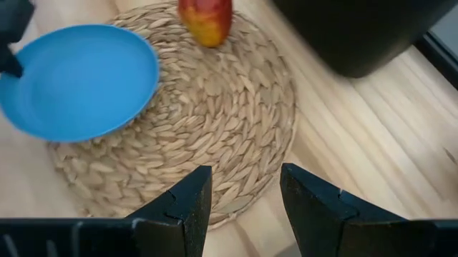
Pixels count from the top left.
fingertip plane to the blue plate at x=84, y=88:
25 centimetres
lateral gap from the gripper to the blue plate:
left 23 centimetres
